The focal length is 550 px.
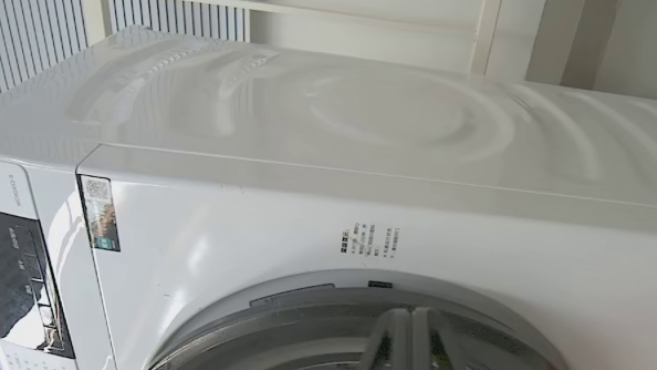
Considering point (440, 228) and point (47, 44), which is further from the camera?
point (47, 44)

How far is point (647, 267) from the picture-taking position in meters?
0.427

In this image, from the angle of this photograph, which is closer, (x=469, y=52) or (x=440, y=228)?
(x=440, y=228)

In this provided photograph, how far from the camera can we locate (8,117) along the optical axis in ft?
1.681

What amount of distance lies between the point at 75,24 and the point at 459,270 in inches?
45.53

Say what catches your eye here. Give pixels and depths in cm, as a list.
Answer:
- machine (407, 173): 46.1 cm

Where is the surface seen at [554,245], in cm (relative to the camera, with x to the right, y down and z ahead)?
(18.3, 4.9, 42.4)

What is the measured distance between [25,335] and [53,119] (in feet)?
0.657

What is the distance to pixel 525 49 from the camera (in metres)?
1.223

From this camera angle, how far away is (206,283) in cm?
47.1

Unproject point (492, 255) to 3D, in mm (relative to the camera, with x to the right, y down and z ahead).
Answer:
(134, 58, 434)

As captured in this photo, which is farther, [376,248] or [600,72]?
[600,72]

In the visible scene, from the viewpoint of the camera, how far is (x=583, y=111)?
2.119 ft

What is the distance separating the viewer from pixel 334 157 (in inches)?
18.92

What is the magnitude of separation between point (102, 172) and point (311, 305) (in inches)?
7.38

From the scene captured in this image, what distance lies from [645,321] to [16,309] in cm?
56.8

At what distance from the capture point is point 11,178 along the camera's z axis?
0.449m

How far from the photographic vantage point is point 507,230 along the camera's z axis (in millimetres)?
421
